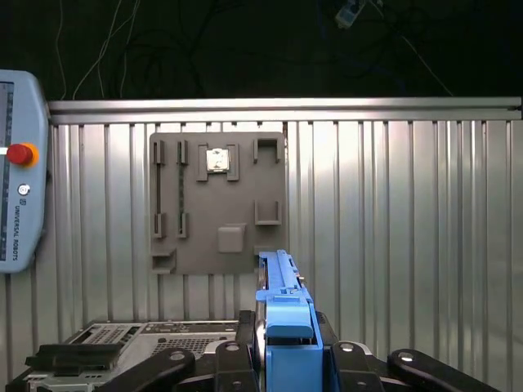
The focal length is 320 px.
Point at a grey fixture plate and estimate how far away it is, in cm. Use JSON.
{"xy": [216, 205], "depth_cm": 50.1}
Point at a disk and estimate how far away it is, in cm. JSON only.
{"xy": [282, 303], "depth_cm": 13.1}
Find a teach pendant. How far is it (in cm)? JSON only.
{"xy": [16, 163], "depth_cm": 44.8}
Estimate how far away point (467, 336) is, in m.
0.518
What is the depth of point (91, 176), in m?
0.504
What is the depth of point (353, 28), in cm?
134.3
